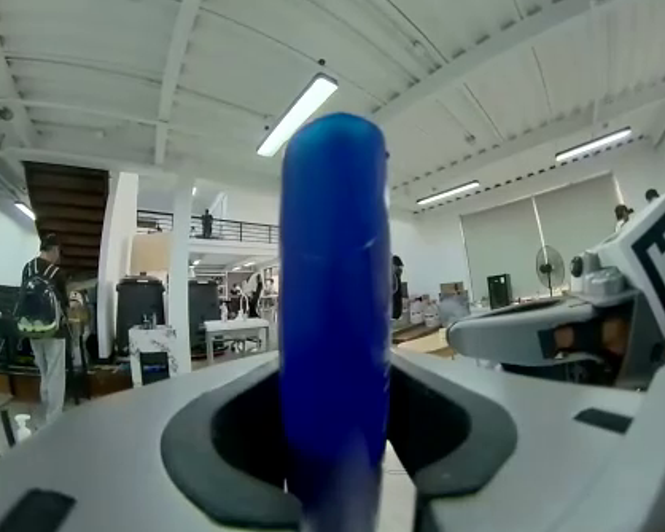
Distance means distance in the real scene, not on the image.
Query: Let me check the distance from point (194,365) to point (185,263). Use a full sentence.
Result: The actual distance between point (194,365) and point (185,263) is close to 1.24 m.
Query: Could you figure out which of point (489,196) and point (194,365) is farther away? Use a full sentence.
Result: Of the pair point (489,196) and point (194,365), the one farther out is point (489,196).
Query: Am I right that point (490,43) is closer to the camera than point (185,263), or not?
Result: Yes.
